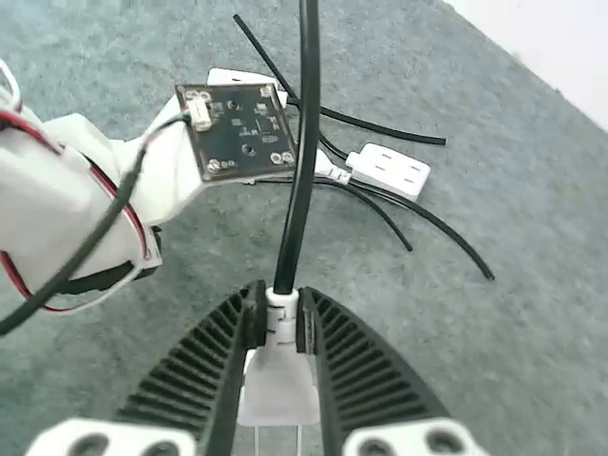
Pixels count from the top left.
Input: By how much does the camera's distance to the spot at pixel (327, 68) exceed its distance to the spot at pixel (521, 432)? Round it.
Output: 10 cm.
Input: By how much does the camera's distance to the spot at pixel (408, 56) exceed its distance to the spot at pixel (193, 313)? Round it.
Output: 13 cm.
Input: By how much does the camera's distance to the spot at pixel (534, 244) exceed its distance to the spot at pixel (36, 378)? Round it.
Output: 10 cm.
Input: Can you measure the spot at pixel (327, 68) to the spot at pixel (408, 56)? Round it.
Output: 8 cm.
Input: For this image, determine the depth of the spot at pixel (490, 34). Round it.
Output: 43 cm.
